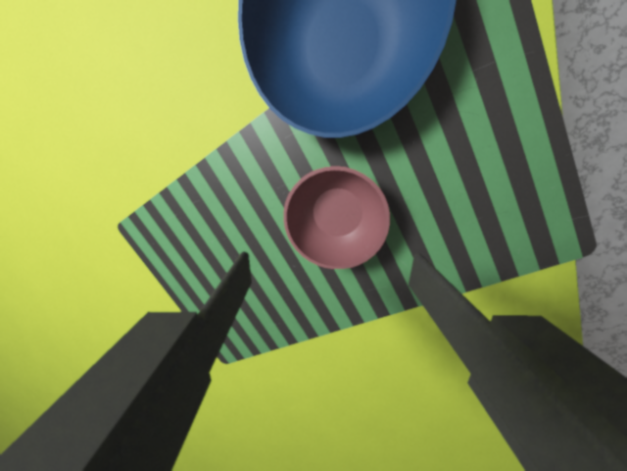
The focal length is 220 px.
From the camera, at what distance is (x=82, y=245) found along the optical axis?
0.316 metres

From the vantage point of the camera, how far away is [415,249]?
0.726 feet

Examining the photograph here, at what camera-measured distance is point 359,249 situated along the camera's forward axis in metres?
0.213

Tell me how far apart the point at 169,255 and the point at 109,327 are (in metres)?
0.215

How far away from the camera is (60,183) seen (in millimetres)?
286

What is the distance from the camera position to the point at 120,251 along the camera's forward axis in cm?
30.5

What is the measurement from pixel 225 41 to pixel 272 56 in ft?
0.188

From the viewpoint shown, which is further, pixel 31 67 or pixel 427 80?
pixel 31 67

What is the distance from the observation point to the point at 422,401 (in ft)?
0.946

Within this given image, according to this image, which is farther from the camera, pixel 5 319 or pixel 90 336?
pixel 5 319

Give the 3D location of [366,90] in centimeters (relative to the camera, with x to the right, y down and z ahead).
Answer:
(4.3, -11.7, 18.0)

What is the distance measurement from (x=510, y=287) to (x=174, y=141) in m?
0.374

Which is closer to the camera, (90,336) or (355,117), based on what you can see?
(355,117)

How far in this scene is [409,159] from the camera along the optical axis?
195mm

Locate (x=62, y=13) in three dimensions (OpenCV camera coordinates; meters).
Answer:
(-0.243, -0.215, 0.214)

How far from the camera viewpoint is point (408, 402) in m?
0.294

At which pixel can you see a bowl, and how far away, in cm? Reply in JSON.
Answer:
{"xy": [336, 217], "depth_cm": 22.2}

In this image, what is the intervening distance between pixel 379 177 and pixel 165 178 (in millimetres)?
236
